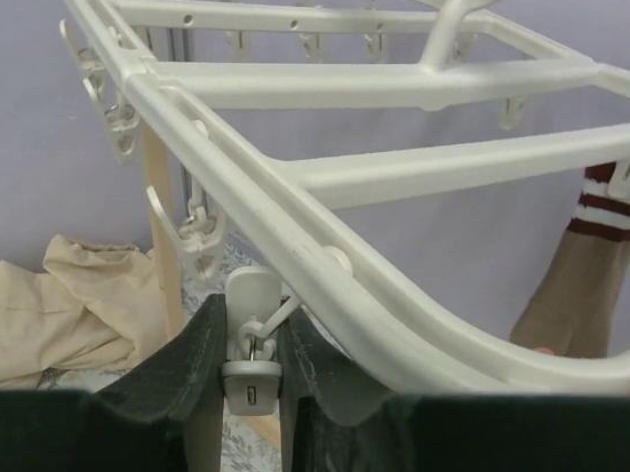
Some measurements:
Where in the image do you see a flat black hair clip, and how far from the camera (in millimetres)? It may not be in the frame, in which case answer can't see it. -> can't see it
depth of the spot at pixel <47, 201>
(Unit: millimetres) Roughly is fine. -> 698 millimetres
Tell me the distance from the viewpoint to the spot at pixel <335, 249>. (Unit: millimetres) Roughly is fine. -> 115 millimetres
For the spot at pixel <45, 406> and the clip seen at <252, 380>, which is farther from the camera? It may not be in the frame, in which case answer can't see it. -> The clip seen at <252, 380>
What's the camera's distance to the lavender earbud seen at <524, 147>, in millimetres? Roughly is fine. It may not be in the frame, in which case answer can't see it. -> can't see it
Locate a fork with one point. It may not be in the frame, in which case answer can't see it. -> can't see it
